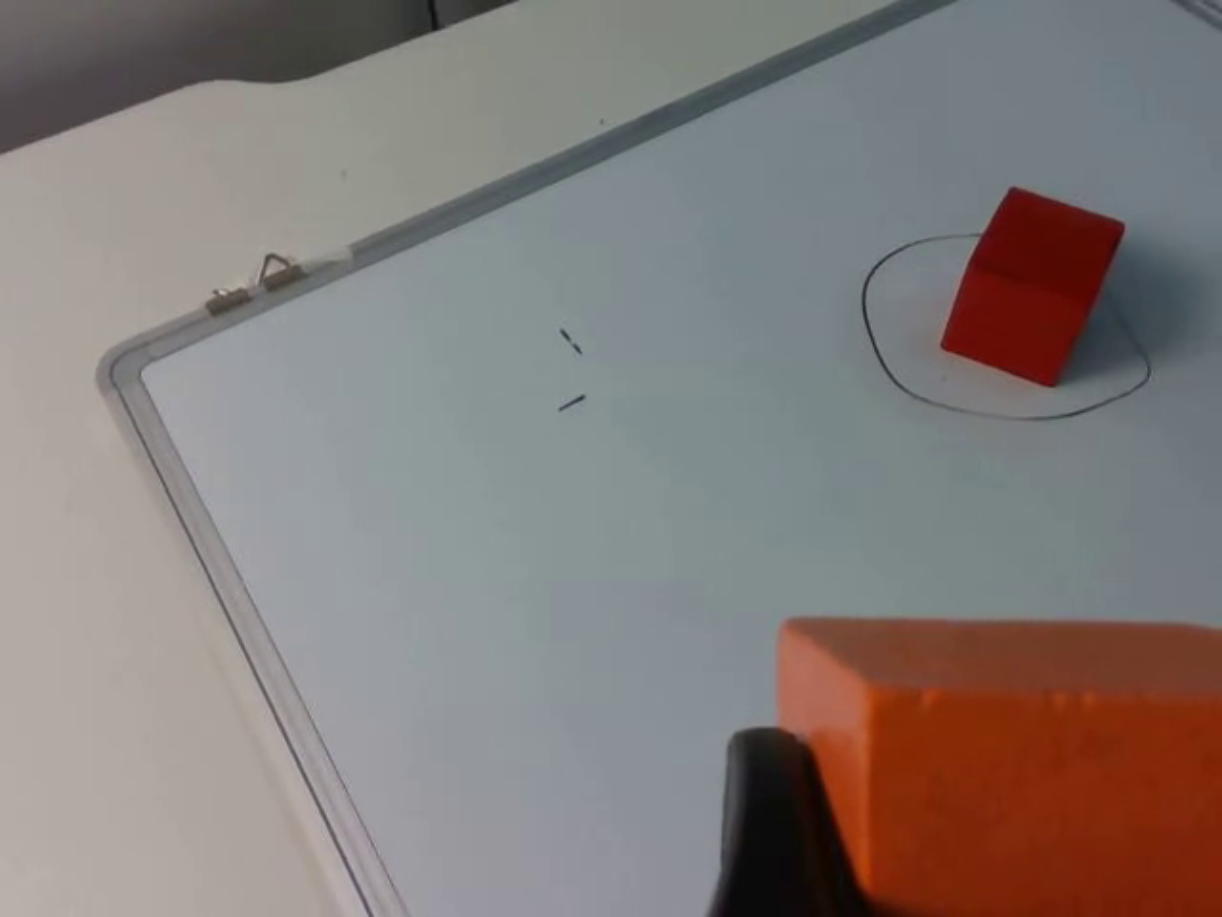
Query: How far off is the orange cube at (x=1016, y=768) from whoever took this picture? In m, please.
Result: 0.092 m
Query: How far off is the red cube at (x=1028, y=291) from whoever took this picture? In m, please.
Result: 0.450 m
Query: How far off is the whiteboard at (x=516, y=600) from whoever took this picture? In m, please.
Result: 0.439 m
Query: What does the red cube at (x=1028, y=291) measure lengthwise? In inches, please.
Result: 2.7 in
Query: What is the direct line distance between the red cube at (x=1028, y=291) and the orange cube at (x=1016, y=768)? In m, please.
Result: 0.391 m
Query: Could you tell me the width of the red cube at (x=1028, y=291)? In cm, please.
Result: 4.8 cm
